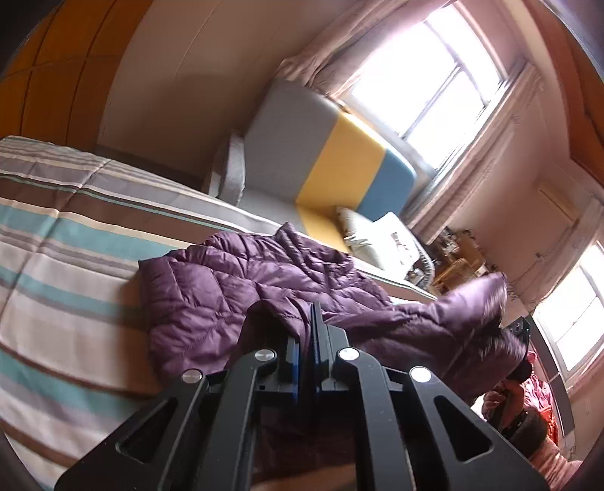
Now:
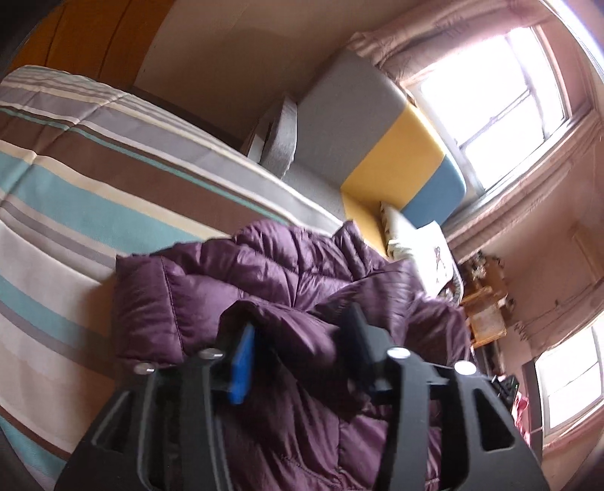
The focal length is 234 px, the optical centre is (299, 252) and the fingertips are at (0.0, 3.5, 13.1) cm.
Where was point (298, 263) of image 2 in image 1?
[245, 252]
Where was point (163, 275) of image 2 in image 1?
[169, 261]
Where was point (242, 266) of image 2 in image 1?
[210, 256]
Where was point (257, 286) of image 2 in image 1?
[220, 266]
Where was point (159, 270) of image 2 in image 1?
[165, 261]
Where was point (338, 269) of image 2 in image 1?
[278, 255]
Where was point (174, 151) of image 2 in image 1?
[155, 198]
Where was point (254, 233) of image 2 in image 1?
[215, 239]
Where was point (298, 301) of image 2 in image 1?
[248, 274]
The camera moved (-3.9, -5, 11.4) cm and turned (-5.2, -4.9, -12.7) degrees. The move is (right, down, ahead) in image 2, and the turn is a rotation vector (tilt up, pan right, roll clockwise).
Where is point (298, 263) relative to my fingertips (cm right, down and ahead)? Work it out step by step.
In image 1: (245, 252)
Lens distortion: small
With the camera's turn undone = (245, 252) rotated by (5.2, 4.9, 12.7) degrees = (269, 221)
Disparity in y = 221 − 263 = -42 px
Pixels from centre = 221 − 252 = -31 px
Depth = (focal length × move down − pixels from centre × move ahead) / disparity = (234 × (-5) − (-31) × 11.4) / (-42) = (-1170 − (-353.4)) / (-42) = -816.6 / (-42) = 19.4 cm
Right of the camera = (x − centre x) × depth / focal length = (298 − 299) × 19.4 / 234 = -0.1 cm
Down from the camera = (y − centre y) × depth / focal length = (263 − 252) × 19.4 / 234 = 0.9 cm
Offset = (right, down, depth) − fingertips = (-0.1, 0.9, 19.4) − (0.0, 3.5, 13.1) = (-0.1, -2.6, 6.3) cm
Between the fingers? no
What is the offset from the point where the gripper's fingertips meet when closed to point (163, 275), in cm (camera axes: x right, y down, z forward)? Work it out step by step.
In image 1: (169, 261)
Lens distortion: too large to triangulate
Depth ≈ 11.2 cm
Right of the camera ≈ -7.5 cm
Down from the camera ≈ 1.3 cm
Offset = (right, down, depth) − fingertips = (-7.5, 1.3, 11.2) − (0.0, 3.5, 13.1) = (-7.5, -2.2, -1.9) cm
Between the fingers? no
